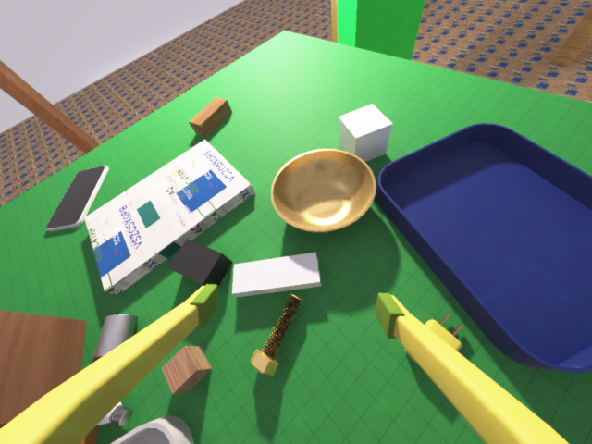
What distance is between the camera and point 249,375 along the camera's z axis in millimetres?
234

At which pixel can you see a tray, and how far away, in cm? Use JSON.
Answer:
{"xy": [502, 239], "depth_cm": 25.4}

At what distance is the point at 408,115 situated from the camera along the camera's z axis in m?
0.39

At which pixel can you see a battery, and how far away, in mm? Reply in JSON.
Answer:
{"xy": [115, 333], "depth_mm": 253}

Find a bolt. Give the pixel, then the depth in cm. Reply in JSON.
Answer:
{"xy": [270, 350], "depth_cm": 22.6}

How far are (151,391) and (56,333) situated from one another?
0.449 ft

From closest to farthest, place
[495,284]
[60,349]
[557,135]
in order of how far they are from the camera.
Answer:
[495,284] < [60,349] < [557,135]

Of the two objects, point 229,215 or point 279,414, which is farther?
point 229,215

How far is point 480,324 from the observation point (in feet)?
0.70

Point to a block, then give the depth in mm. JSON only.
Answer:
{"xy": [200, 264], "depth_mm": 275}

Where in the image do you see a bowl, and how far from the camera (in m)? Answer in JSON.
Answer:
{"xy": [323, 191], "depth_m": 0.334}

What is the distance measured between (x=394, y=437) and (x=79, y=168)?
2.340 feet

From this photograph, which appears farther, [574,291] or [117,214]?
[117,214]

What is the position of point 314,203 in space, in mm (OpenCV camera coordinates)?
(28, -27, 325)

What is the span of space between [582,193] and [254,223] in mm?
401

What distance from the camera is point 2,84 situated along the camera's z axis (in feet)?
2.76

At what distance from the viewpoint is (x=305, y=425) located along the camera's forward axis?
20.6 centimetres

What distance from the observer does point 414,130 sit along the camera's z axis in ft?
1.21

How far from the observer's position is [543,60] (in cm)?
173.7

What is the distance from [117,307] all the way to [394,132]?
1.628 ft

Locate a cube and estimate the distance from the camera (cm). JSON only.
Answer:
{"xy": [186, 369], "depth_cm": 22.1}

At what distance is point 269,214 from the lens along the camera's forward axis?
335mm

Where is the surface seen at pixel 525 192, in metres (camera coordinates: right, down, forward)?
(0.289, -0.037, 0.277)
